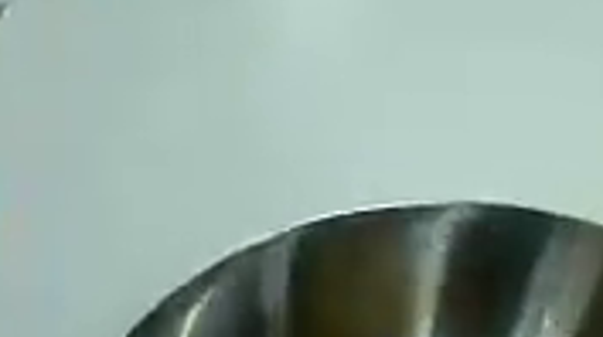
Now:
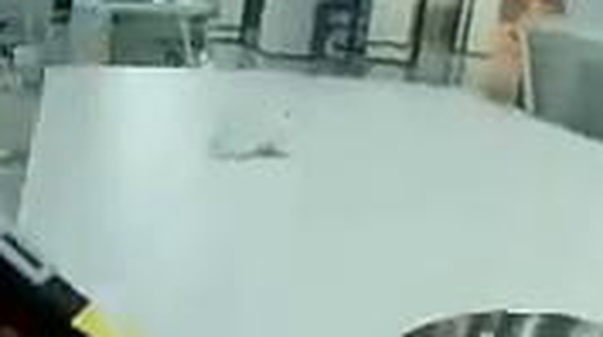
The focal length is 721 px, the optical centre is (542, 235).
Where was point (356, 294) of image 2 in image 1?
[373, 91]
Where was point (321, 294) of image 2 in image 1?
[327, 88]
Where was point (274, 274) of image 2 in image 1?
[279, 56]
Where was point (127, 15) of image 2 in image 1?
out of view
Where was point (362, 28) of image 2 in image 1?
out of view
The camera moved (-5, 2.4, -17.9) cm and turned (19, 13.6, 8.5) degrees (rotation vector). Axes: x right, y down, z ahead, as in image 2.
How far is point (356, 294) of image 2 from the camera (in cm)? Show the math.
Same point in image 1: (373, 91)
Lens distortion: too large to triangulate
Depth by eye ≈ 56.7 cm
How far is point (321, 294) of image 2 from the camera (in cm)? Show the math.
Same point in image 1: (327, 88)
Lens distortion: too large to triangulate
Depth by eye ≈ 55.4 cm
